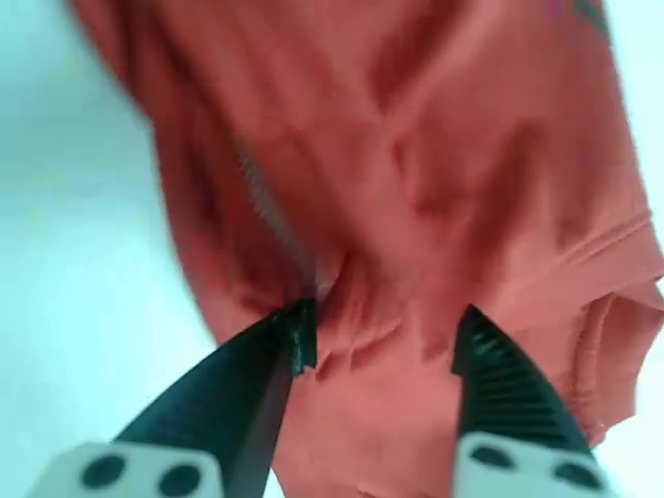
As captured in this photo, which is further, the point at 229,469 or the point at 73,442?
the point at 73,442

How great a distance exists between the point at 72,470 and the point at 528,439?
0.074m

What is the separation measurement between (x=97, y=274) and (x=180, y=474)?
0.341 feet

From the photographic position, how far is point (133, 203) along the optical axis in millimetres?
151

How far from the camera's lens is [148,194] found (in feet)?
0.494

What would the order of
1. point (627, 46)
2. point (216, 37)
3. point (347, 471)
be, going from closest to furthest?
1. point (216, 37)
2. point (627, 46)
3. point (347, 471)

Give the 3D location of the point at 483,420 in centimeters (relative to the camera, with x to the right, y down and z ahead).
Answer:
(2.6, 3.1, 8.5)

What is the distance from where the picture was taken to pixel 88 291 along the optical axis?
0.157 m

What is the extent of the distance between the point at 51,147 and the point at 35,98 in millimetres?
15

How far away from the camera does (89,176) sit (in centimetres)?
14.6

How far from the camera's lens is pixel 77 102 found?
0.459 feet

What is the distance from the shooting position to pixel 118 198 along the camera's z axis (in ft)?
0.491

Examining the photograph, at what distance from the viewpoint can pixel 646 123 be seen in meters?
0.166

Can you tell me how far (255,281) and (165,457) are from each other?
0.259 feet

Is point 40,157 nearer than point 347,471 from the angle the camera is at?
Yes

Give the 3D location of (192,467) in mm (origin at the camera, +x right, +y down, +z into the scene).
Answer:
(-23, 34, 74)

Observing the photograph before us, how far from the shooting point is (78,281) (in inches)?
6.13

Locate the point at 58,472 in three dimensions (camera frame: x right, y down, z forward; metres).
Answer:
(-0.043, 0.034, 0.071)

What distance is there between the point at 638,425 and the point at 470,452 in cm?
18.1

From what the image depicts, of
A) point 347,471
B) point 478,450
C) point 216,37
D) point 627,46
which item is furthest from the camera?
point 347,471

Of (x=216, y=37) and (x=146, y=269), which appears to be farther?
(x=146, y=269)

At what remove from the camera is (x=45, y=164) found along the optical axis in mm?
143

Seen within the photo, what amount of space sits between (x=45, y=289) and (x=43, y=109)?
0.058 meters
